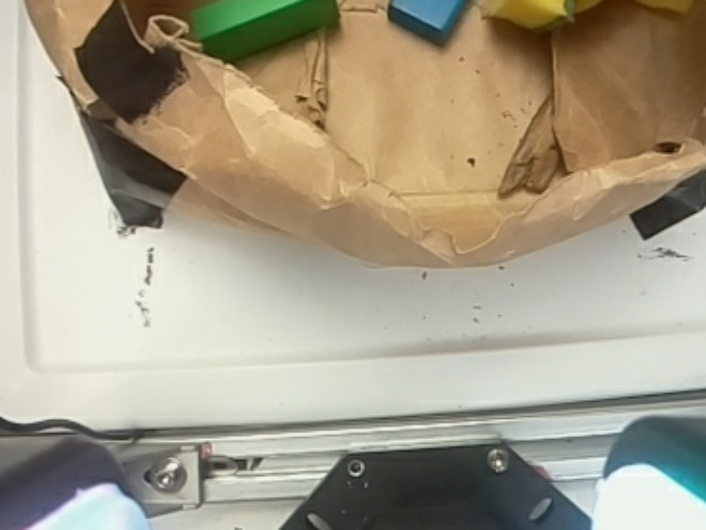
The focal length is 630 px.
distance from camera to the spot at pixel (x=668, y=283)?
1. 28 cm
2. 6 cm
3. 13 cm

1

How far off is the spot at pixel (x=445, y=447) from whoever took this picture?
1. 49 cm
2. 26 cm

2

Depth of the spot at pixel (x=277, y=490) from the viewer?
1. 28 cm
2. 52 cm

1

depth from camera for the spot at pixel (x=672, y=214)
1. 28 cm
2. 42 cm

1

